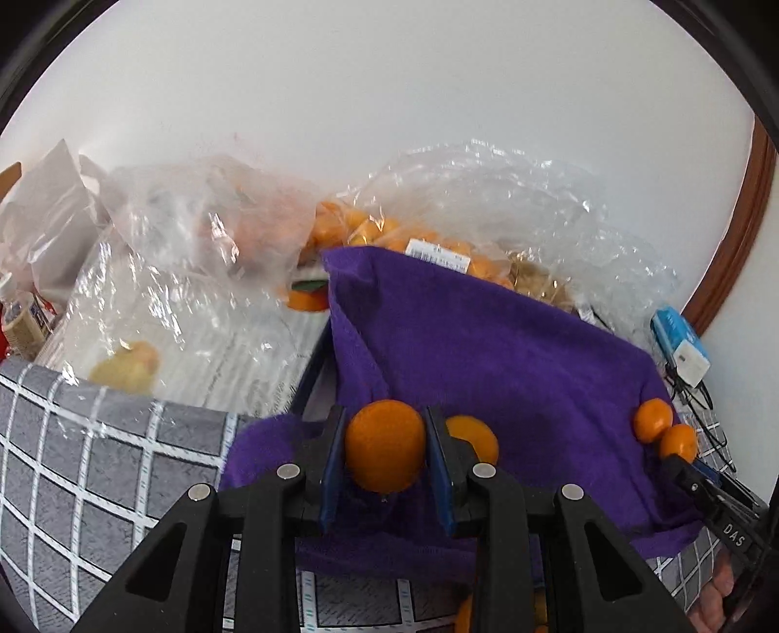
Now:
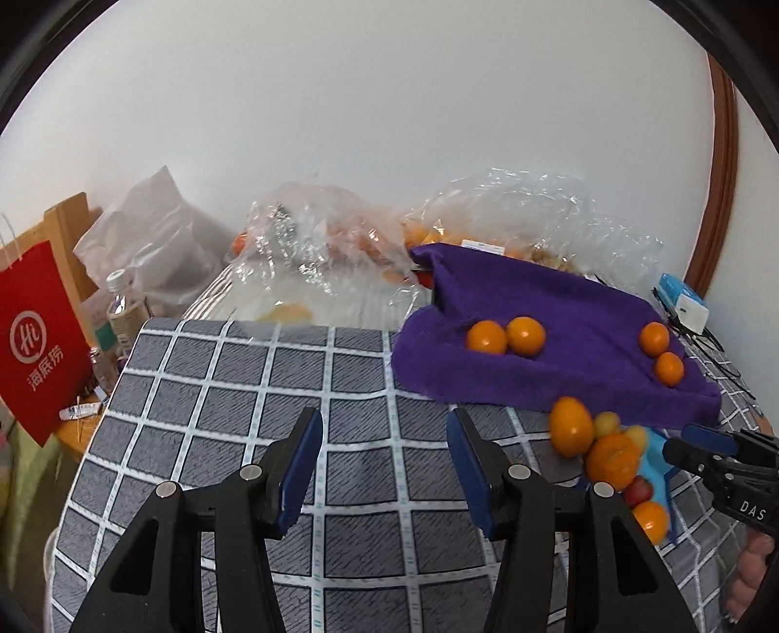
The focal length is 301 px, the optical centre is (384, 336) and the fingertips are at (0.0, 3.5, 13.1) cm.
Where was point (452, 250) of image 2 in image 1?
[387, 259]
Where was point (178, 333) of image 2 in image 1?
[20, 387]
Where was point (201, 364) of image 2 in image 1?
[34, 439]
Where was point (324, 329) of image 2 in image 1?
[150, 407]
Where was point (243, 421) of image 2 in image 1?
[66, 532]
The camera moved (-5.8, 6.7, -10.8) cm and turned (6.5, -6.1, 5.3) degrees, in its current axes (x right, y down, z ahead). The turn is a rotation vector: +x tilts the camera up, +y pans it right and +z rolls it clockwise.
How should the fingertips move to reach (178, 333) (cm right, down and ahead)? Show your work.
Same point in image 1: (20, 387)
Lens distortion: too large to triangulate
Depth by eye: about 20.4 cm
Right of the camera: about -16.8 cm
Down from the camera: about -0.2 cm
From the fingertips = (right, down, depth) - fingertips = (-16.8, -0.2, 20.4) - (0.0, 3.5, 13.1) = (-16.8, -3.7, 7.3) cm
Would the fingertips close on that exact spot? no
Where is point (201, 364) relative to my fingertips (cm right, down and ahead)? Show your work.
Same point in image 1: (34, 439)
Lens distortion: too large to triangulate
Depth by eye: about 19.1 cm
Right of the camera: about -13.4 cm
Down from the camera: about 2.1 cm
From the fingertips = (right, down, depth) - fingertips = (-13.4, 2.1, 19.1) - (0.0, 3.5, 13.1) = (-13.4, -1.4, 6.0) cm
Would the fingertips close on that exact spot? no
